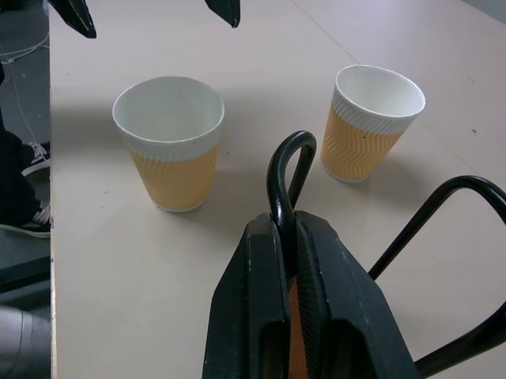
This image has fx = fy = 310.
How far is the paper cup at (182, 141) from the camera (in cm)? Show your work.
True size ~ 9.8 cm
Edges: (154, 79), (207, 195)
Apparent size = sqrt((207 - 154)**2 + (195 - 79)**2) = 128 px
Depth = focal length * true size / apparent size = 310 * 9.8 / 128 = 23.7 cm
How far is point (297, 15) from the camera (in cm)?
53.0
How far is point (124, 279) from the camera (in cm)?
22.2
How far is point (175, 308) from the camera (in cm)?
21.3
